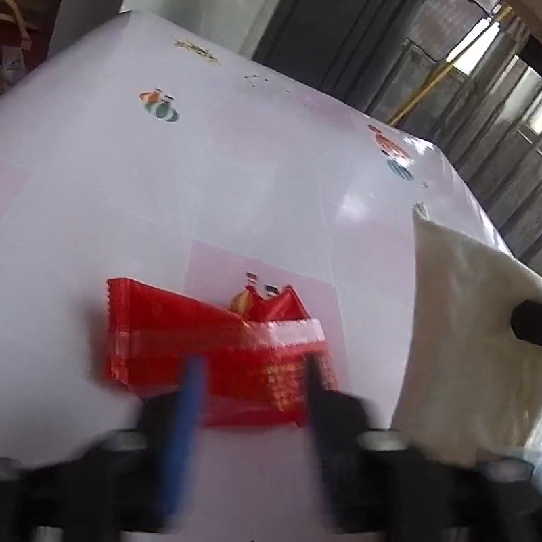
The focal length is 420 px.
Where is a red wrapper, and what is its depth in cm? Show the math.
Position in the image: (257, 350)
Endpoints: (216, 426), (221, 309)
Apparent size = √((221 - 216)² + (426 - 309)²) = 117 px
Actual size ≈ 5.0 cm
Depth = focal length × actual size / apparent size = 420 × 5.0 / 117 = 17.9 cm
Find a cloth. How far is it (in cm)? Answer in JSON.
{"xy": [475, 386], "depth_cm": 16.7}
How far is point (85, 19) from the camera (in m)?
0.777
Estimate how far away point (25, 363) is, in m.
0.146
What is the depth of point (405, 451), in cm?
7.5
